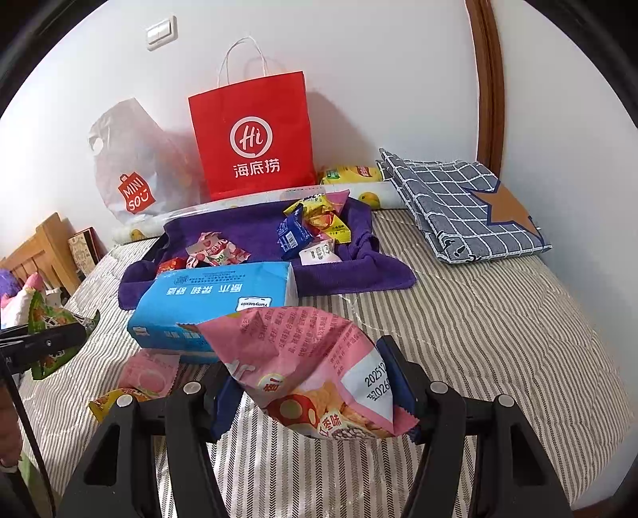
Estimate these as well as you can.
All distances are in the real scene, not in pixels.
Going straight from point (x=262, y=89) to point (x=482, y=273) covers forty-six centimetres.
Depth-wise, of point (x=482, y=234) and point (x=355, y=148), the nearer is point (x=482, y=234).
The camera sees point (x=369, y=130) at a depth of forty-nine centimetres.
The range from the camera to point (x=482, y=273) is twenty-seven centimetres.
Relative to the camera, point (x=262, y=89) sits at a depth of thirty-four centimetres.
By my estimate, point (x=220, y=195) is forty-seven centimetres from the camera.
